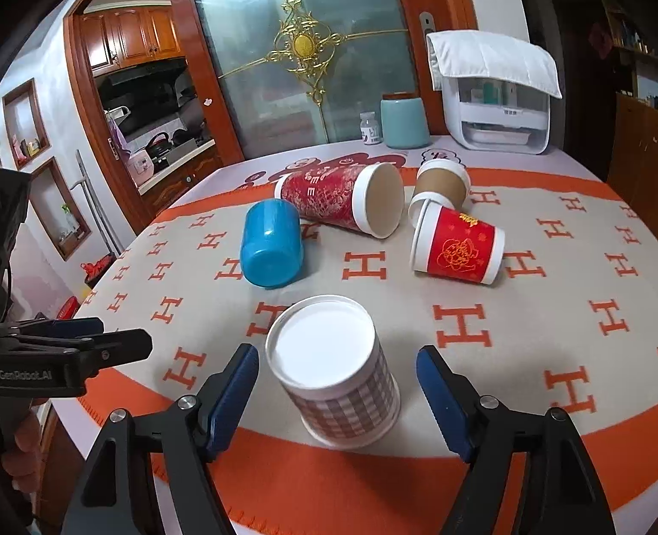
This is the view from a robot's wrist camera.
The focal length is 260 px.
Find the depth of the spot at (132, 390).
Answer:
around 0.212 m
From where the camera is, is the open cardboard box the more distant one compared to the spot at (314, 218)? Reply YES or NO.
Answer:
not in this picture
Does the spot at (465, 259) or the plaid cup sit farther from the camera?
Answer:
the spot at (465, 259)
